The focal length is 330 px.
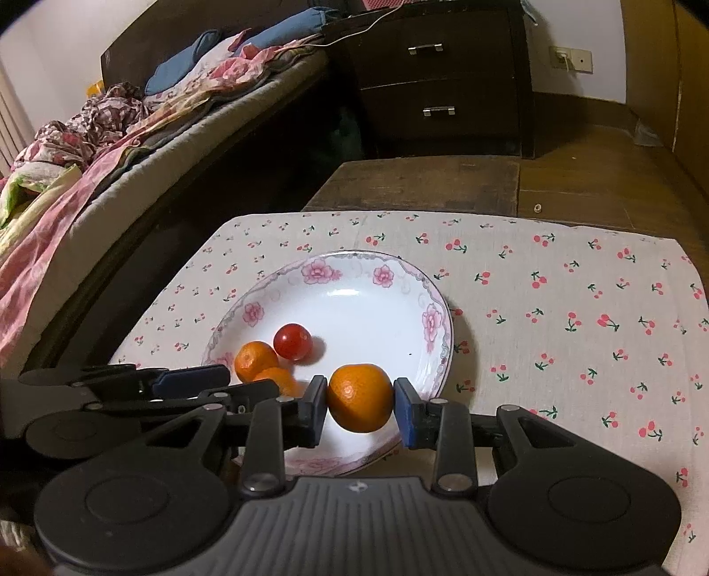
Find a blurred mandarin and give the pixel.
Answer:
(279, 381)

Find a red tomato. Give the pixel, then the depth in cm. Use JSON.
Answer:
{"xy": [293, 340], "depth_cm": 23.6}

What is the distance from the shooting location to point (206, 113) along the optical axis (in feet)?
1.57

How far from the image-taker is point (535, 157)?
32.73 inches

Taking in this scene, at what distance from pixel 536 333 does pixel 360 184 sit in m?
0.32

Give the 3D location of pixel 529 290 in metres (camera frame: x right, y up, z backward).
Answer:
(0.136, 0.014, -0.235)

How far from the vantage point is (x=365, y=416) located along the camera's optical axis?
131 mm

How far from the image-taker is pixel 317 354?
24.9 cm

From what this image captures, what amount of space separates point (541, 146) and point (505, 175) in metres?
0.74

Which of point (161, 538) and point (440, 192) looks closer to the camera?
point (161, 538)

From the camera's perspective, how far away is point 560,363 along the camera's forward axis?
0.625 feet

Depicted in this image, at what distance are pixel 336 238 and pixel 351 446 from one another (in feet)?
0.74

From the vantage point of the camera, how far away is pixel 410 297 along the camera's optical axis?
23.9 cm

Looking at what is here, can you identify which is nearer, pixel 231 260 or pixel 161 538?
pixel 161 538

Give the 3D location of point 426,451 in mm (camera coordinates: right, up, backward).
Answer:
(41, -87, -183)

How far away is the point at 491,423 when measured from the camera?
0.09m

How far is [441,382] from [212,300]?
270mm

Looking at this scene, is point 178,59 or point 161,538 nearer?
point 161,538

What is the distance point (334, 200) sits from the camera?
1.409 ft

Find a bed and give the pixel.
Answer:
(89, 146)
